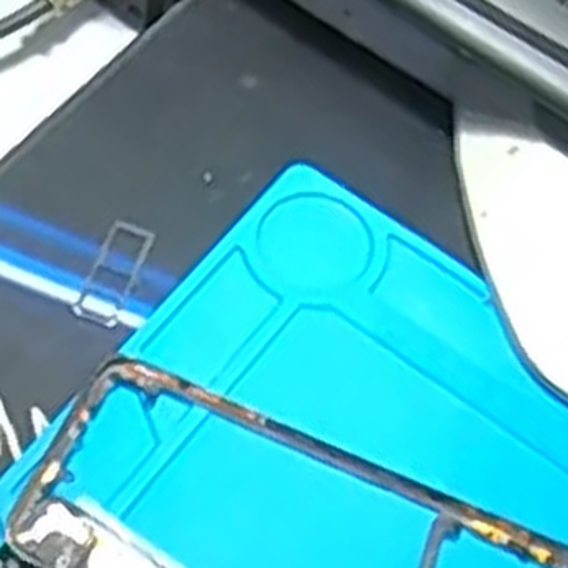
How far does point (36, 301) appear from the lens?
415mm

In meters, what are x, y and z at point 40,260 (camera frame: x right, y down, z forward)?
(-0.083, -0.008, 0.427)

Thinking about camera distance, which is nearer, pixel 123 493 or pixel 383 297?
pixel 123 493

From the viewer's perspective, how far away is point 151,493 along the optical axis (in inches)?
15.27

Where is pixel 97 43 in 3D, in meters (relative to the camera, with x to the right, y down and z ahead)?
(-0.071, -0.092, 0.473)

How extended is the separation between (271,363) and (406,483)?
0.056 m

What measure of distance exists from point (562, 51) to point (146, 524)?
0.209 m

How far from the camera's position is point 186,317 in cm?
41.7

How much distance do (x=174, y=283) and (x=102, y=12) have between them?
12.3 centimetres

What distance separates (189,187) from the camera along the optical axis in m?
0.444

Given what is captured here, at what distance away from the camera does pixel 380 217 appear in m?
0.445

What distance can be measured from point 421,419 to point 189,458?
0.075 m

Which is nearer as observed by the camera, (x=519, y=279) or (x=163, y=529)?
(x=163, y=529)

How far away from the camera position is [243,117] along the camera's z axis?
46.4 centimetres

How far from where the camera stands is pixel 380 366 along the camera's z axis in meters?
0.417

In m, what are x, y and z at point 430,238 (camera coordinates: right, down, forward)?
(0.051, -0.016, 0.444)

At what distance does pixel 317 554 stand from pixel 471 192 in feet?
0.458

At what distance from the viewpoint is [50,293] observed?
0.417 metres

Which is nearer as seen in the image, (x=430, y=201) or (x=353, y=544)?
(x=353, y=544)

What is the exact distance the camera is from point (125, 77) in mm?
467

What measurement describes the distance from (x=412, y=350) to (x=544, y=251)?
56 millimetres
